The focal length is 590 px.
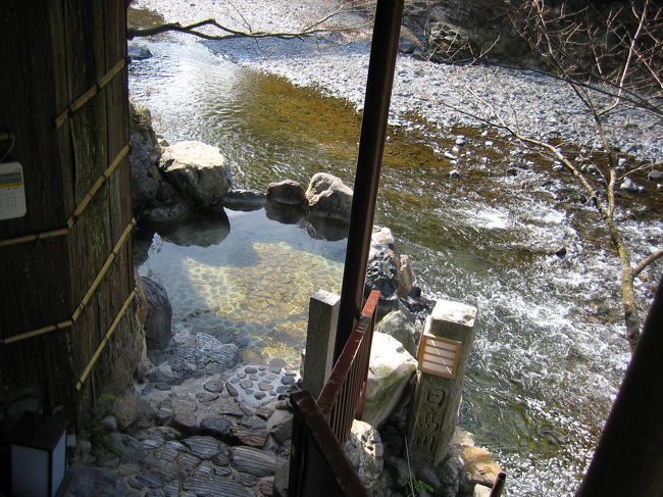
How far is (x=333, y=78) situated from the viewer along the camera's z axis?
16953 mm

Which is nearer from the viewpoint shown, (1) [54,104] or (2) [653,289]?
(1) [54,104]

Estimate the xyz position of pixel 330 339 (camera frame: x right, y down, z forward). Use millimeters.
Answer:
(-4, 702, 4562)

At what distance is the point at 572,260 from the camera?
10102mm

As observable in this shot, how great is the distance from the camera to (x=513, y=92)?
16.5 m

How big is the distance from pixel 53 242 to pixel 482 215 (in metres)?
9.01

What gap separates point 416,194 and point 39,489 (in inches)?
367

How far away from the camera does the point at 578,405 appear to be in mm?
7129

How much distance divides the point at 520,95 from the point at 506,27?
3047mm

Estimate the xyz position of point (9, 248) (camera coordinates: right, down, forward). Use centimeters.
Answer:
(-177, 0, 325)

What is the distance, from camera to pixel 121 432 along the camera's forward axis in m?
4.32

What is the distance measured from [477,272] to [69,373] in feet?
23.0

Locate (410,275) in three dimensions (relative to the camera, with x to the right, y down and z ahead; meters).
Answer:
(1.16, 0.39, 8.64)

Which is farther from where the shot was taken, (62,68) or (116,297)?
(116,297)

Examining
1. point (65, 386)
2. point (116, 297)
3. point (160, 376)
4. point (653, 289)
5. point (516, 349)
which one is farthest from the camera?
point (653, 289)

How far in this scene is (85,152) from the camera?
3.57 meters

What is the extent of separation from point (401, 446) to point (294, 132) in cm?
979

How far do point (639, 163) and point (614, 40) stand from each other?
4.90 metres

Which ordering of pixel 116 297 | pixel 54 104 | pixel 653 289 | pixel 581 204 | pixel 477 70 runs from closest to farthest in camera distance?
pixel 54 104 → pixel 116 297 → pixel 653 289 → pixel 581 204 → pixel 477 70

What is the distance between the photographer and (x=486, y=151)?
13641 millimetres

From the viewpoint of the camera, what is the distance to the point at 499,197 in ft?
39.0

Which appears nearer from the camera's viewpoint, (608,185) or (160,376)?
(608,185)

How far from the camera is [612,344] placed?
27.0ft
